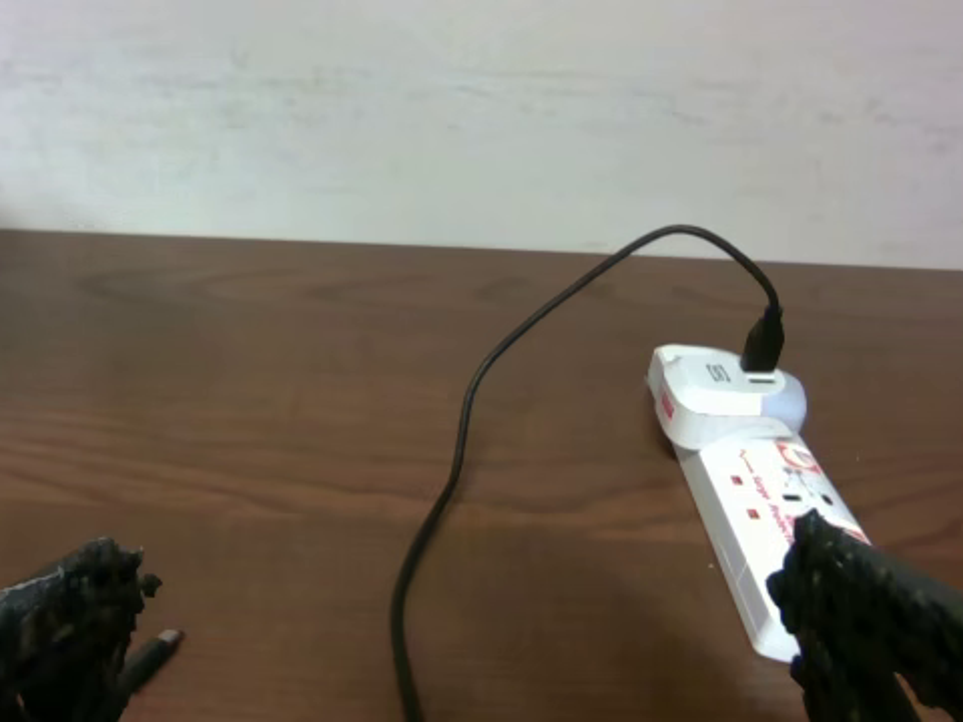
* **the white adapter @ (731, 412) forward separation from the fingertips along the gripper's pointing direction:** 22.4 cm
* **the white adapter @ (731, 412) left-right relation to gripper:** right
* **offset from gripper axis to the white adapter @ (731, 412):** 14.9 cm right / 9.4 cm down
